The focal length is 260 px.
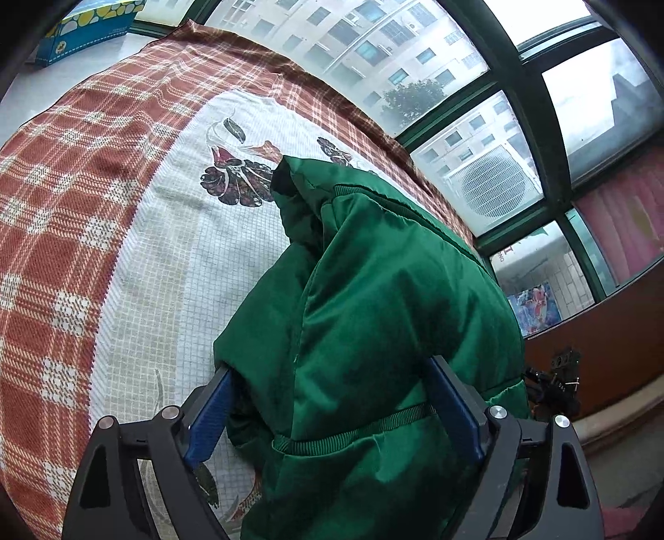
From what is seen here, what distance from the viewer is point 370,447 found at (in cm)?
9.0

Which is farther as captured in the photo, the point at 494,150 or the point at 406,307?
the point at 494,150

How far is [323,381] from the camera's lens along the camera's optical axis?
8.9 centimetres

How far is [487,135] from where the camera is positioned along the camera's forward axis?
53.8cm

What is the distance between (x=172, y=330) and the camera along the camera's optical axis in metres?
0.13

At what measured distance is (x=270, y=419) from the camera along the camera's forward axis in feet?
0.30

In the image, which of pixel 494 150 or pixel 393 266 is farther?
pixel 494 150

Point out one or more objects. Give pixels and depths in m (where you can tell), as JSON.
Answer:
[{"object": "bed", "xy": [174, 266], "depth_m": 0.148}, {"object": "blue box", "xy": [83, 33]}, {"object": "green coat", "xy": [373, 299], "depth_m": 0.097}]

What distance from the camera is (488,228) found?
89.6 centimetres

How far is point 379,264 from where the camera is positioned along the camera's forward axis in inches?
4.10

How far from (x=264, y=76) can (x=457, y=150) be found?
1.809ft

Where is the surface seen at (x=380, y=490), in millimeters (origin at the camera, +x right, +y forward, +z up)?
(21, 83, -84)

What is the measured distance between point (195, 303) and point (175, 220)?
0.217 feet

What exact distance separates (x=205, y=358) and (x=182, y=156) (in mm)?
178

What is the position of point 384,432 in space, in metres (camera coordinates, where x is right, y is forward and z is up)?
(0.023, 0.096, -0.060)

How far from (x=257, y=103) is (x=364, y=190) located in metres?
0.33

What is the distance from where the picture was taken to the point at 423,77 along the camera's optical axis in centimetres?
42.3
